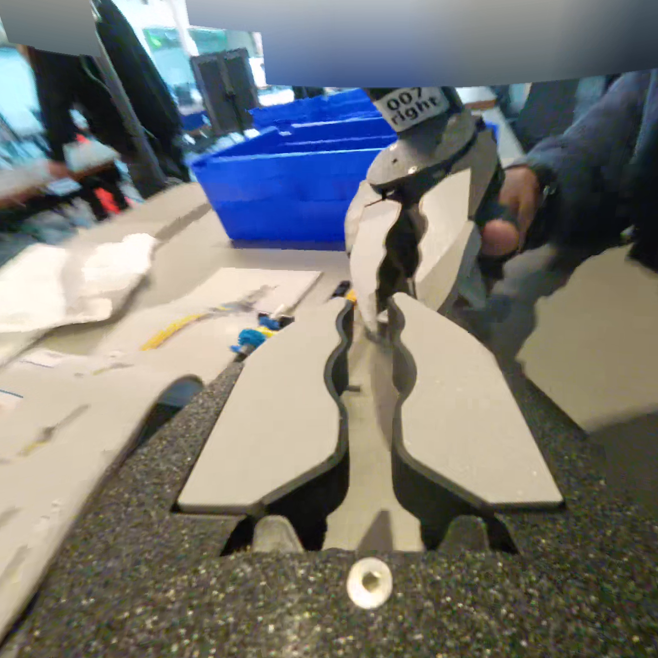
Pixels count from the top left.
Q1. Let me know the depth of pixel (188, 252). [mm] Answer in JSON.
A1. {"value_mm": 515}

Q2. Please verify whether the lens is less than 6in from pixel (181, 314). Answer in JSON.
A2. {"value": false}

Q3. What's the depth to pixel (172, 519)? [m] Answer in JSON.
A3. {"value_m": 0.065}

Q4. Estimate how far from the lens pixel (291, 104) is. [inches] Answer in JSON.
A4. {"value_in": 30.3}

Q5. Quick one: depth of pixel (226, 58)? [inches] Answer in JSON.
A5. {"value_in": 65.1}

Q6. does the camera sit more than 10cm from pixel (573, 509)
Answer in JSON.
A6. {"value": false}

